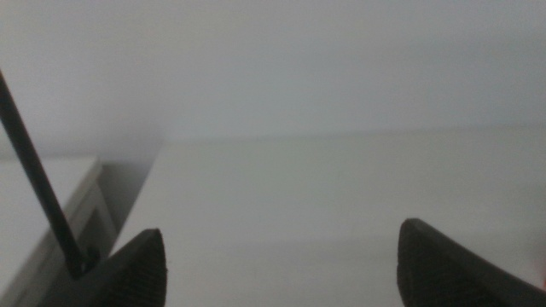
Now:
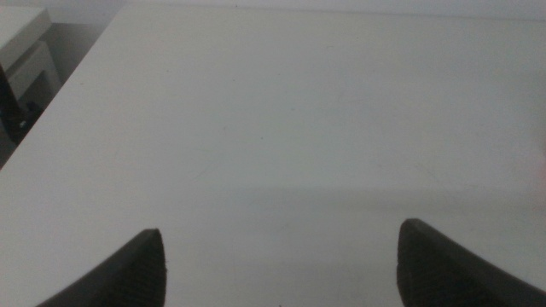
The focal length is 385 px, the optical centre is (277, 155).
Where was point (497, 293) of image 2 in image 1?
on the gripper
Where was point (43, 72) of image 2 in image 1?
[96, 211]
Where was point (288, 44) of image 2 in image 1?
[306, 178]
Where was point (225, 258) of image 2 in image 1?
out of view
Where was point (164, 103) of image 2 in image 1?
[204, 253]
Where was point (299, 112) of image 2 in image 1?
[320, 254]
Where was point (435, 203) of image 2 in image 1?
out of view
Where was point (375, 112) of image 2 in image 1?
[387, 251]
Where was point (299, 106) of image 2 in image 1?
[320, 247]
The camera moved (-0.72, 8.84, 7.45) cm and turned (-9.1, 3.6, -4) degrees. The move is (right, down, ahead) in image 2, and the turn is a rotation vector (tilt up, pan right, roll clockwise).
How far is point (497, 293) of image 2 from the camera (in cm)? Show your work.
Same point in image 1: it moves with the camera, so can't triangulate
Depth ≈ 7.4 cm
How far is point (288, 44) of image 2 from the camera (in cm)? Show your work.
Same point in image 1: (306, 178)
Lens distortion: small
Corrected for the turn = (306, 178) rotated by (9.1, -3.6, 4) degrees = (282, 118)
Shift in y = 118 - 44 = 74 px
Pixels from centre = 118 - 155 = -37 px
Depth = (focal length · move down - pixels from centre · move ahead) / shift = (385 · 8.84 - (-37) · 7.45) / 74 = (3403.4 - (-275.65)) / 74 = 3679.05 / 74 = 49.7 cm
